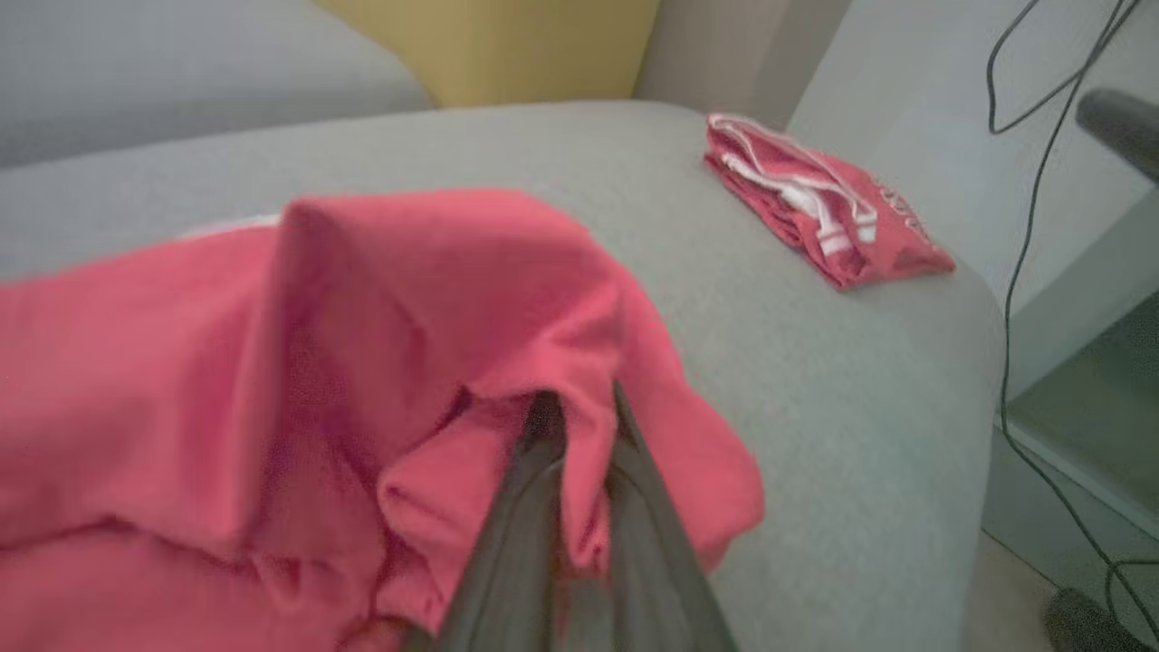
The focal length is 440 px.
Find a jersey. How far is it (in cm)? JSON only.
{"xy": [816, 204], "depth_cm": 31.7}
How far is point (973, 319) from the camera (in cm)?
35.3
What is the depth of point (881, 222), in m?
0.34
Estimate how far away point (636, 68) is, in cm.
68.1
